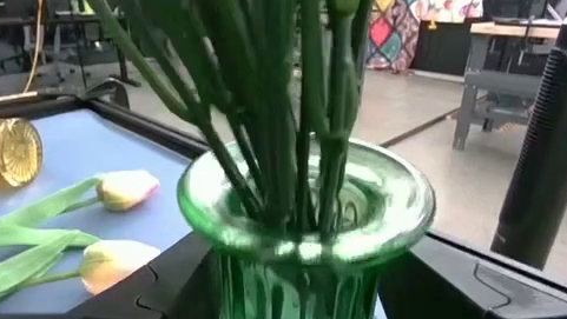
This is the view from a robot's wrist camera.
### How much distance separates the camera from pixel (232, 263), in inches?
3.2 inches

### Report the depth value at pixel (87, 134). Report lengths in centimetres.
48.2 centimetres

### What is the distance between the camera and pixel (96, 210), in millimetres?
315 millimetres

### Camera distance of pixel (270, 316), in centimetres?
8.2 centimetres

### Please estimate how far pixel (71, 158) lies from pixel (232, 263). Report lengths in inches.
15.9 inches

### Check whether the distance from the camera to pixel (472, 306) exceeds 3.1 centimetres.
yes

